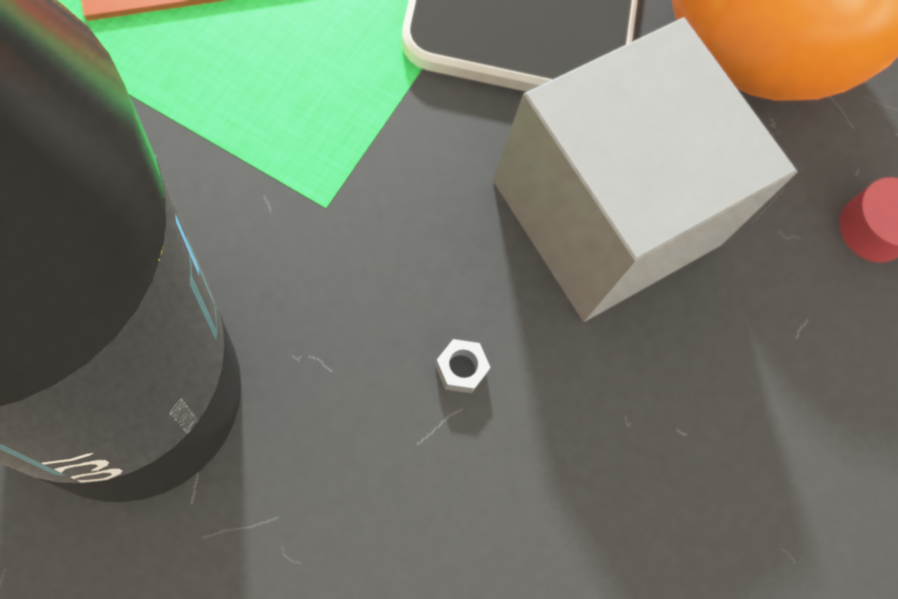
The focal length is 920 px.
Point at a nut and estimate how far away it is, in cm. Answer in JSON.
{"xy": [468, 352], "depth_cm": 25.9}
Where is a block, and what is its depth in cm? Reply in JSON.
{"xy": [635, 166], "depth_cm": 23.0}
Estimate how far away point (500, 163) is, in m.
0.269
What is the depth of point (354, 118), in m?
0.283
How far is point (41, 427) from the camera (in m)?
0.150
